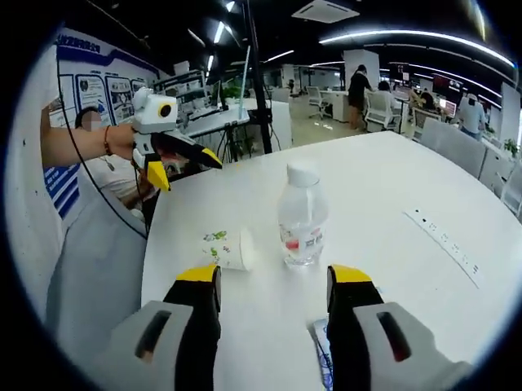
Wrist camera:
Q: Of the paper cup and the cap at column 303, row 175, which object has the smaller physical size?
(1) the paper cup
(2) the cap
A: 2
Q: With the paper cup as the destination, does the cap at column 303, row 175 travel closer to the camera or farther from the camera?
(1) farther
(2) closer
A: 1
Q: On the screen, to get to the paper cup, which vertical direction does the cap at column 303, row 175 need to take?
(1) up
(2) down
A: 2
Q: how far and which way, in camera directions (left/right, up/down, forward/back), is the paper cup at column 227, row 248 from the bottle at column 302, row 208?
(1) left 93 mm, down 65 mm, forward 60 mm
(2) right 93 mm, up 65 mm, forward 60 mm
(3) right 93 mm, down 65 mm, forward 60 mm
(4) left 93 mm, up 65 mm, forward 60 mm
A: 1
